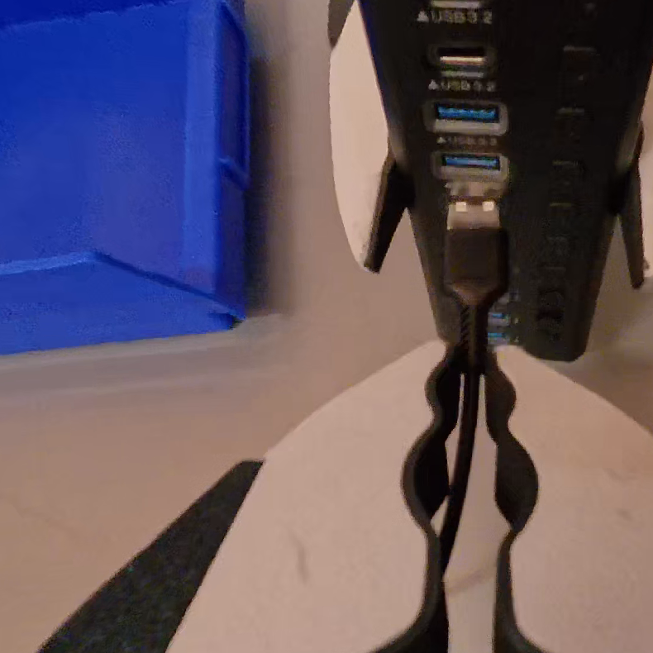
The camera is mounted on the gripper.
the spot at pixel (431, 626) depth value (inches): 2.7
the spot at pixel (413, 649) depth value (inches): 2.6
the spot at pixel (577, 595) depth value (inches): 2.6
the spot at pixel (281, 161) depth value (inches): 13.9
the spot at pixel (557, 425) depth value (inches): 3.7
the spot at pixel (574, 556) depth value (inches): 2.8
